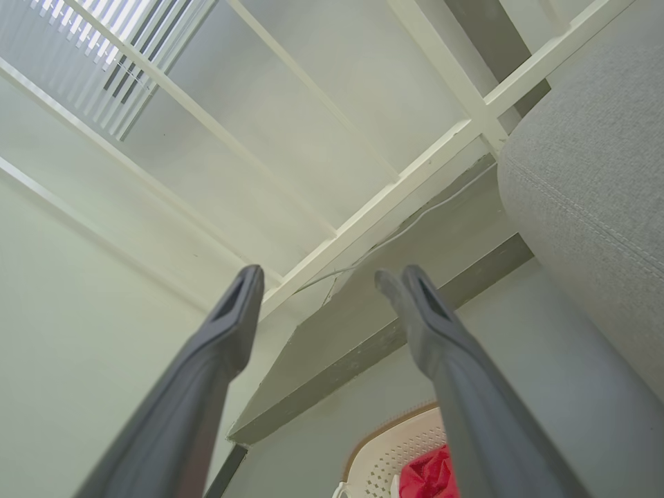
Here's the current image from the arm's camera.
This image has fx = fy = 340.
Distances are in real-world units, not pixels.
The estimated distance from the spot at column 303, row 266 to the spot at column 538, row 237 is 21 inches.
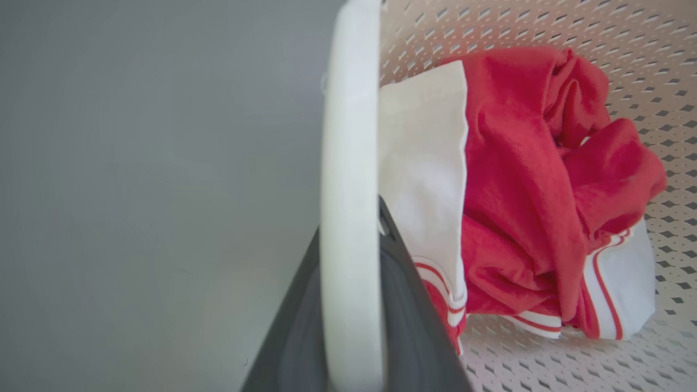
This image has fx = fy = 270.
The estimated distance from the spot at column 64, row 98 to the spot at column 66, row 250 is 7 inches.
